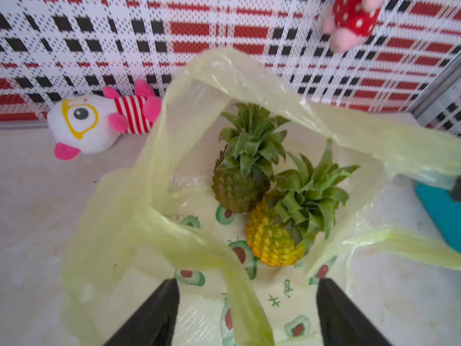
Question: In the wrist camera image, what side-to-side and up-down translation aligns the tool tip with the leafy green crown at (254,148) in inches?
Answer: 0.4 inches to the right, 0.1 inches up

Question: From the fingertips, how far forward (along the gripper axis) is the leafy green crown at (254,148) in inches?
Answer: 6.3 inches

